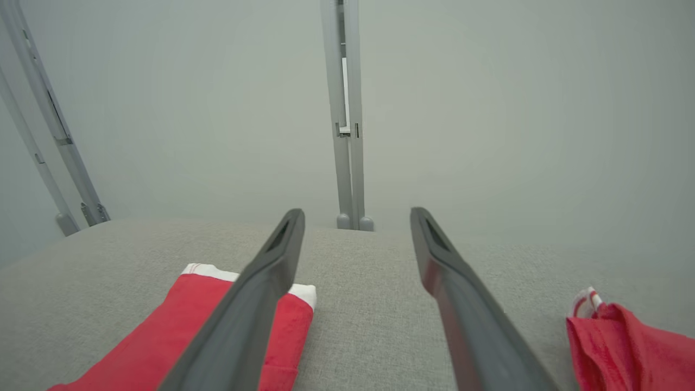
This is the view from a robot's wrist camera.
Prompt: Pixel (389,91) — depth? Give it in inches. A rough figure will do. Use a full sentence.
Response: The range from the camera to pixel (389,91) is 24 inches.

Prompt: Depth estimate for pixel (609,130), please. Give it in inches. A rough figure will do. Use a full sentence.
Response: Pixel (609,130) is at a depth of 21 inches.

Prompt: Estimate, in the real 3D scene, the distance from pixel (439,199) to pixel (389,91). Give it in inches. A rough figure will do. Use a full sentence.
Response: The distance separating pixel (439,199) and pixel (389,91) is roughly 12 inches.

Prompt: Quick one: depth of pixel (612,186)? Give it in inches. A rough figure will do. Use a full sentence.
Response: The depth at pixel (612,186) is 23 inches.

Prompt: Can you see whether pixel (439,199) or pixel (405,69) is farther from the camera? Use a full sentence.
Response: Of pixel (439,199) and pixel (405,69), the one with the larger depth is pixel (439,199).

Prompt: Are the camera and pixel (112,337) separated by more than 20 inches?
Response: no

